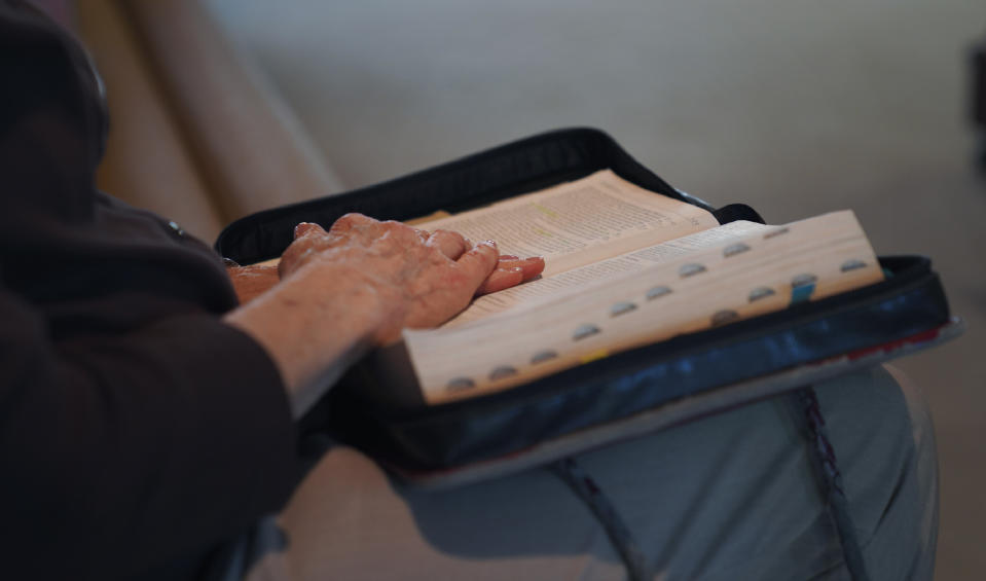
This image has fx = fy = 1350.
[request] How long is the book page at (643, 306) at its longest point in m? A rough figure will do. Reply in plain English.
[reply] The physical length of the book page at (643, 306) comes to roughly 0.21 meters.
